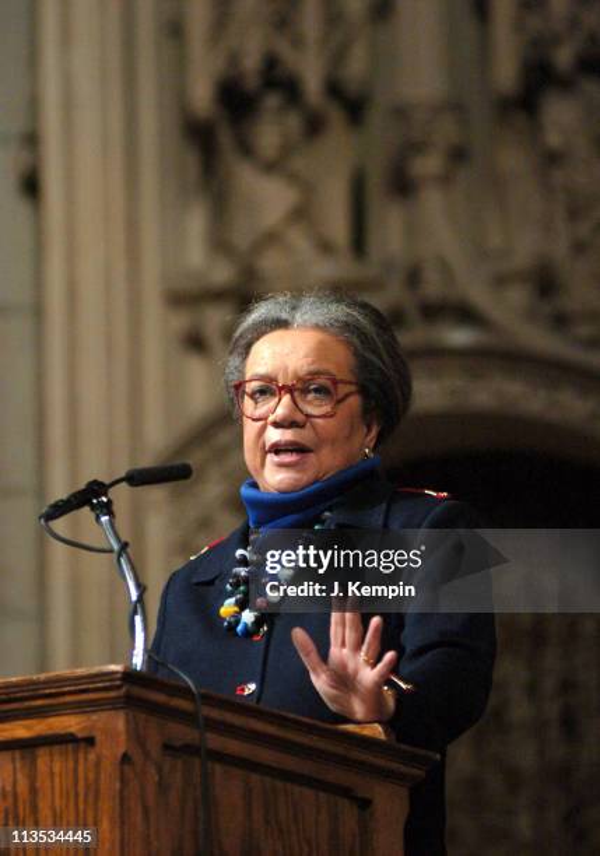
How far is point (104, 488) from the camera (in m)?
6.793
